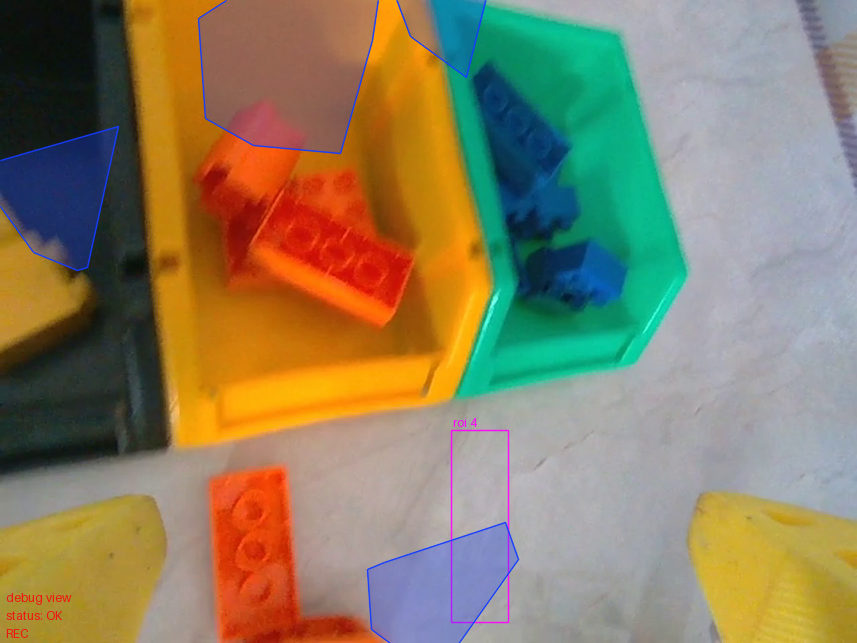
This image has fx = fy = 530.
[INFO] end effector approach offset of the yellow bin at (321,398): 11.1 centimetres
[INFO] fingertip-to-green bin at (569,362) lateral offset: 7.8 centimetres right
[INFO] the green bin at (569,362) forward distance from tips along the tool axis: 17.0 centimetres
